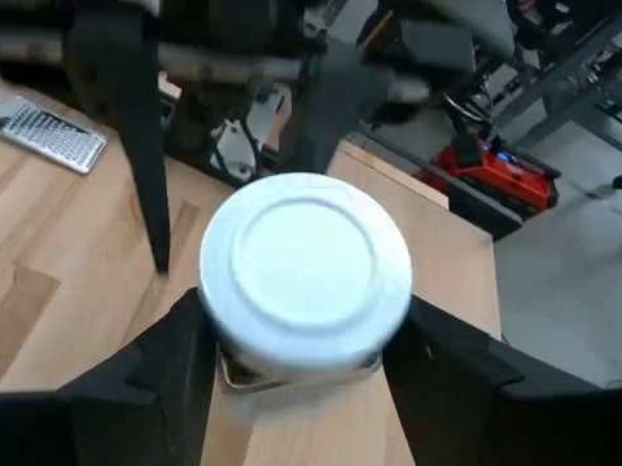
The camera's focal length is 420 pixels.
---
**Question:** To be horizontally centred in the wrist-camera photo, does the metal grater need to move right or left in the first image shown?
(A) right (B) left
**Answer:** A

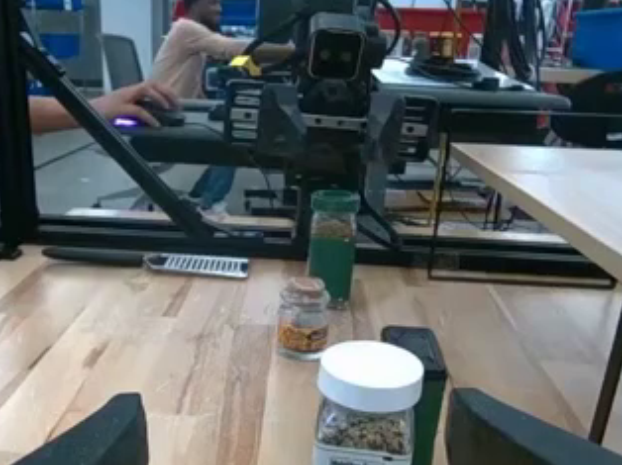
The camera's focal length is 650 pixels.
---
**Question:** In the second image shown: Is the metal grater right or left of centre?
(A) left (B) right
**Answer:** A

